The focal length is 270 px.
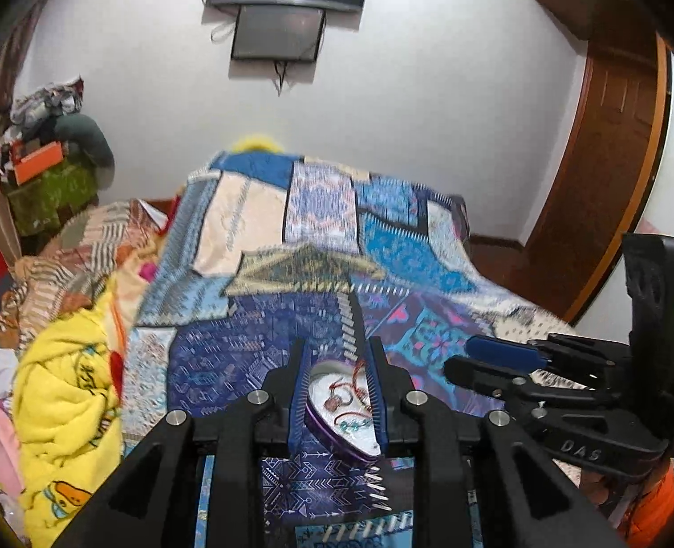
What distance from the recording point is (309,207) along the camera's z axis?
0.631 meters

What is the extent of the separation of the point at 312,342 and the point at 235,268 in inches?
8.97

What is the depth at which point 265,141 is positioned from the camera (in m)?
1.243

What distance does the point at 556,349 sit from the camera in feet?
0.428

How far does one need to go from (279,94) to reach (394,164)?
0.739m

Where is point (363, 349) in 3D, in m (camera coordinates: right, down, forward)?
(0.028, 0.081, 0.286)

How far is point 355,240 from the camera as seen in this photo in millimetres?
604

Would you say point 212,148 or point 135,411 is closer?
point 135,411

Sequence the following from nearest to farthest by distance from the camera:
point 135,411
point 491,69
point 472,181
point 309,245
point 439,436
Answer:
1. point 439,436
2. point 135,411
3. point 309,245
4. point 491,69
5. point 472,181

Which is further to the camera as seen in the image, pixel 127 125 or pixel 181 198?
pixel 127 125

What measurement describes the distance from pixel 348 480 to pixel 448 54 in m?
1.713

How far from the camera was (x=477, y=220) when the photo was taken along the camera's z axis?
5.899ft

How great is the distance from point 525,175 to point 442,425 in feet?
7.208

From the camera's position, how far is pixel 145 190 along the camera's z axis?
122.9 cm

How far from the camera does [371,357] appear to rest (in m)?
0.104

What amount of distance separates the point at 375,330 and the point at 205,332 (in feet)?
0.623

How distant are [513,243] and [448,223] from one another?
168.6cm

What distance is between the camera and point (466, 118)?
129.1 cm

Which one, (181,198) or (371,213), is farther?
(371,213)

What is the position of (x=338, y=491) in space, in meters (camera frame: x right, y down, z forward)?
(0.001, 0.171, 0.166)

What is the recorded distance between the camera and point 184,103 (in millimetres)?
1006

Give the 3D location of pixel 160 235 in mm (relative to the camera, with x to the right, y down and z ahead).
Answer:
(-421, -92, 551)

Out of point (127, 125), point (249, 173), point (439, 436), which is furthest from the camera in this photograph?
point (127, 125)
